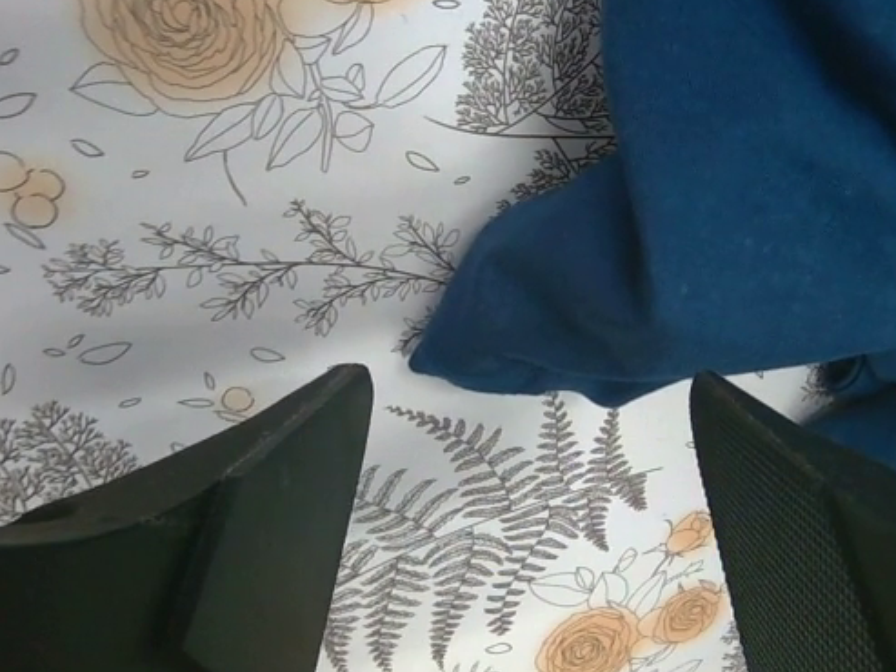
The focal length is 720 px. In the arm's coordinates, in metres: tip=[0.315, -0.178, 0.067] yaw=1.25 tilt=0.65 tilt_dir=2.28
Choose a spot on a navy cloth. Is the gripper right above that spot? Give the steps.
Navy cloth: pixel (866, 51)
Going straight down, the gripper lands at: (486, 336)
Offset right in the picture ≈ 0.081 m
Offset up in the picture ≈ 0.065 m
Picture right, in the arm's axes = (cos(yaw), sin(yaw)) = (cos(1.25), sin(1.25)) = (0.315, 0.949)
Picture up, in the arm's axes = (-sin(yaw), cos(yaw)) = (-0.949, 0.315)
Move = offset right × picture right + offset up × picture up = 0.081 × (0.315, 0.949) + 0.065 × (-0.949, 0.315) = (-0.036, 0.097) m
New position = tip + move = (0.315, -0.178) + (-0.036, 0.097) = (0.279, -0.081) m
Distance to move = √((-0.036)² + 0.097²) = 0.103 m
Lined up (within 0.02 m)? 0.103 ≥ 0.02, so no
